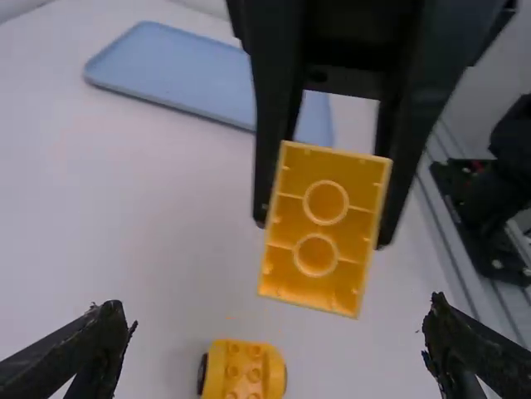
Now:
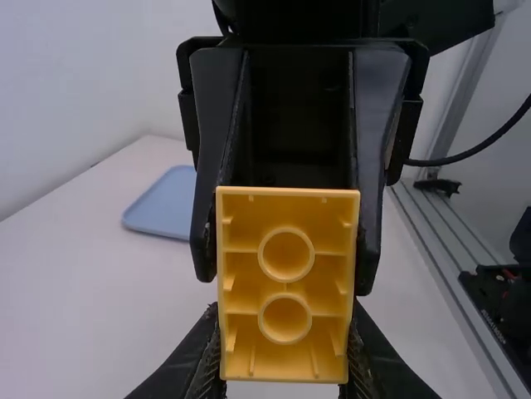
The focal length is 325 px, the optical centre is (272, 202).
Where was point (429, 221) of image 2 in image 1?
hidden
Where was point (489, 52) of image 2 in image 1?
out of view
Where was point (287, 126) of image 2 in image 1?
moved
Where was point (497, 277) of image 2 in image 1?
[463, 169]
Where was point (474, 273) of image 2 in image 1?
[445, 163]
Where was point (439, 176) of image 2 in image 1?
hidden
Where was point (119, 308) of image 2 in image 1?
[90, 163]
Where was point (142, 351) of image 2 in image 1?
[117, 204]
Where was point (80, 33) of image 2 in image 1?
out of view
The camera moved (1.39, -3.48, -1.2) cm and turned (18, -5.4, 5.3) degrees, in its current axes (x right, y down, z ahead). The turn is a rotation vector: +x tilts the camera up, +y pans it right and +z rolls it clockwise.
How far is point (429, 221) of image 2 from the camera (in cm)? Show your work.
Match in image 1: hidden, so can't triangulate
Depth ~ 66.0 cm
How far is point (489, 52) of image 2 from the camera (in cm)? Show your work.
Match in image 1: out of view, so can't triangulate
Depth ~ 72.2 cm
